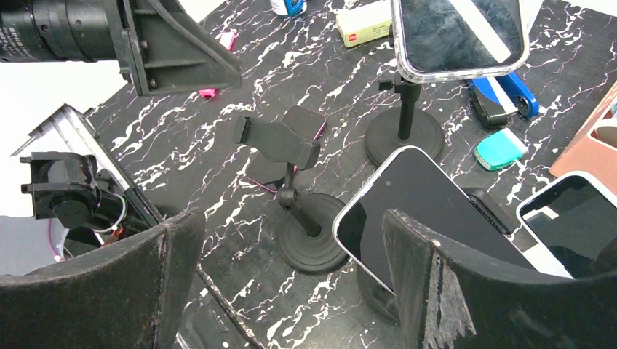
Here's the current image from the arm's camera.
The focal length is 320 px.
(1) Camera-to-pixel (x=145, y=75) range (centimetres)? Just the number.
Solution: 24.9
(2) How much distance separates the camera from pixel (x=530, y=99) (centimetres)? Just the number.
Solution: 41.4
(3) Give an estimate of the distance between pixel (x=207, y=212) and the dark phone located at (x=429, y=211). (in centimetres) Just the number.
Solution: 38.4
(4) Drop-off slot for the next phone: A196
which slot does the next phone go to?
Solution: slot A196
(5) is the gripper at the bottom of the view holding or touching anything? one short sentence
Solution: It doesn't look like it's gripping anything, its fingers are apart.
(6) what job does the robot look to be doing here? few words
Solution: placing phones on stands
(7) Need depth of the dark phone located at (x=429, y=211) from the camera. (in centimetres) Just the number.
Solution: 17.9
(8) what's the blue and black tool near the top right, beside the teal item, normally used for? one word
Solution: stapling
